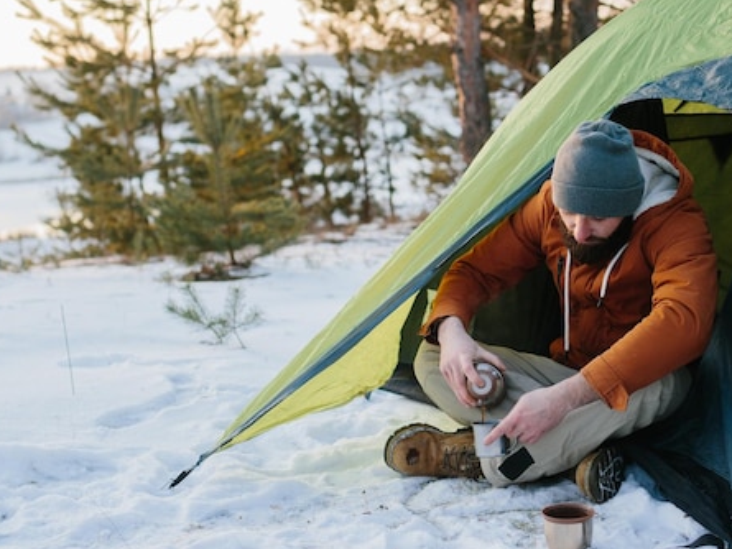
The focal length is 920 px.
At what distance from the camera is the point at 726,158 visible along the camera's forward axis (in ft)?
13.0

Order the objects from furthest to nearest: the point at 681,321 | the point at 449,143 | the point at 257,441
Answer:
the point at 449,143 > the point at 257,441 > the point at 681,321

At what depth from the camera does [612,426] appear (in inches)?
107

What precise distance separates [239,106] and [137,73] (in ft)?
4.89

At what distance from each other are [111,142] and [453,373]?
388 inches

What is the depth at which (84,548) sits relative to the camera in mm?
2585

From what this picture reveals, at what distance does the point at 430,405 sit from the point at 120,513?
1.43 metres

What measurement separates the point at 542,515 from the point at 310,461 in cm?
99

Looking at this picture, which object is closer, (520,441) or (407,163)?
(520,441)

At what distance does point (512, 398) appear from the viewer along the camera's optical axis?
2.88m

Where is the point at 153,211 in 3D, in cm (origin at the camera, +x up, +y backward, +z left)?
(55, -817, 185)

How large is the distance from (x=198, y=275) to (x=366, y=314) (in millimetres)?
4818

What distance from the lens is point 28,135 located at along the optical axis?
1090cm

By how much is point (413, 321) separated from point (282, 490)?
973 millimetres

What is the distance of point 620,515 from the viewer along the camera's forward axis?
2.57 metres

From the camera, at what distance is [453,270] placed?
122 inches

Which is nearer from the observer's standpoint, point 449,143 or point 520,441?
point 520,441

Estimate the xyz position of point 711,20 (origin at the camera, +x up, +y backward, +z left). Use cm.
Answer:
(88, -314, -120)

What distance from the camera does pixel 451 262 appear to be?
3.28 m

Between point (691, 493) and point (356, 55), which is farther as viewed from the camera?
point (356, 55)

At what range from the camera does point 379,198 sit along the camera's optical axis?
17.2 metres

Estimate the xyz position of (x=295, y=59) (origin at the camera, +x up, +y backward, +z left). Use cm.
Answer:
(350, -1510, 115)

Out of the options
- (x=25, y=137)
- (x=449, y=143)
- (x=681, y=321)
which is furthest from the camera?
(x=449, y=143)
